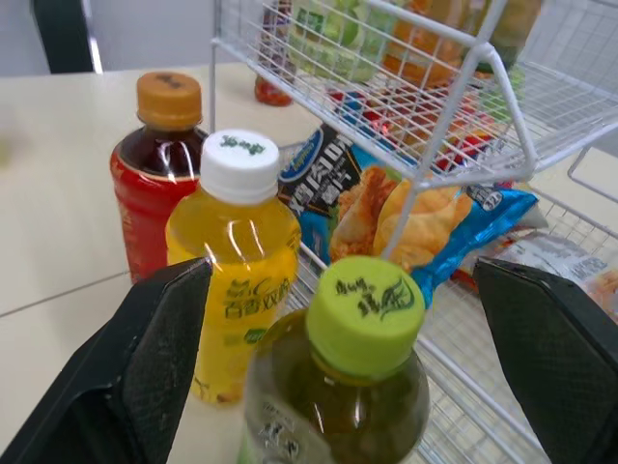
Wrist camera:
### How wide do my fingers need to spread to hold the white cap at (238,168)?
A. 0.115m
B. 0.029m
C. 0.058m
B

